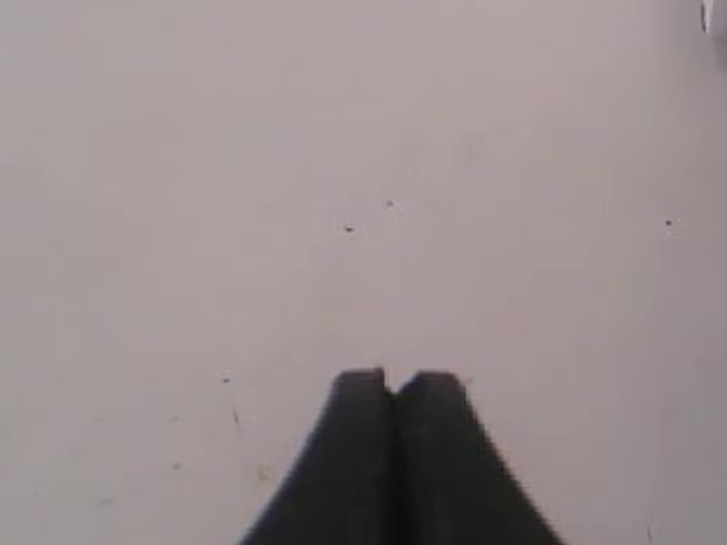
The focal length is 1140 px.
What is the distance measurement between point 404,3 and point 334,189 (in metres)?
0.099

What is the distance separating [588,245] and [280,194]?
0.289 feet

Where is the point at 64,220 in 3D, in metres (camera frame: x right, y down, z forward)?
(-0.084, -0.015, 0.325)

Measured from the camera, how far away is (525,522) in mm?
88

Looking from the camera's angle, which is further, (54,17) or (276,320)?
(54,17)

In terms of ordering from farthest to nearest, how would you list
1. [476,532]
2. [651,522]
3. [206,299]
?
1. [206,299]
2. [651,522]
3. [476,532]

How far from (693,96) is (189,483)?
0.196 m

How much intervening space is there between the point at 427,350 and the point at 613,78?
0.127 metres

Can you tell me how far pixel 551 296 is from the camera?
0.299 meters

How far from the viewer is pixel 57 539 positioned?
25.5 cm

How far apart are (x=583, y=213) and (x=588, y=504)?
0.303 ft

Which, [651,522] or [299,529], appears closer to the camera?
[299,529]

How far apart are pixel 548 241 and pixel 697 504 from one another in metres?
0.085

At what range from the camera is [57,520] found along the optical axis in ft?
0.848

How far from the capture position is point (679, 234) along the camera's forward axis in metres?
0.313

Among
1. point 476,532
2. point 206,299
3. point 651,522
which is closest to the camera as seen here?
point 476,532

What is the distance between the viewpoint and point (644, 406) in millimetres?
275

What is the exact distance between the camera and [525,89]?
360mm

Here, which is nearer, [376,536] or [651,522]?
[376,536]

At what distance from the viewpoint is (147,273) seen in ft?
1.013

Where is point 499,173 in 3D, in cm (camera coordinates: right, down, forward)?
(4.0, -2.9, 33.3)

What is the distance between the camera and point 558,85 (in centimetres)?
36.1

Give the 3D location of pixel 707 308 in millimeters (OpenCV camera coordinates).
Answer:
(88, 9, 295)
